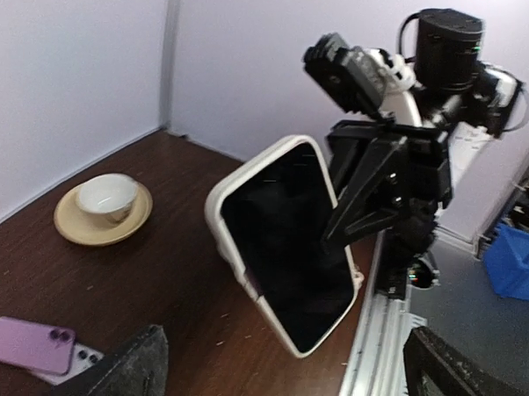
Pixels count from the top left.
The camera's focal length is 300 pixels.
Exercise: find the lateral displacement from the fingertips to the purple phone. 32 cm left
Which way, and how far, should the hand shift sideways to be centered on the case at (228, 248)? 3 cm left
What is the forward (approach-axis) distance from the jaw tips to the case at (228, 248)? 6 cm
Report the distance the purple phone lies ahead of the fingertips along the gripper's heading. 11 cm
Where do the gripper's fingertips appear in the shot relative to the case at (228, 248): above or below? below
